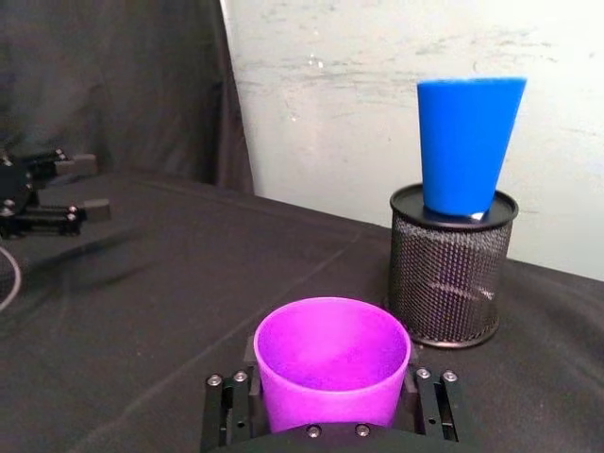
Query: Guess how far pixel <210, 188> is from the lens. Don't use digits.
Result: Sixty-four centimetres.
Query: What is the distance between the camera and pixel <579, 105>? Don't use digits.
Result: Fifty centimetres.
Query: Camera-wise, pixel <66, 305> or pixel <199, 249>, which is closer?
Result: Pixel <66, 305>.
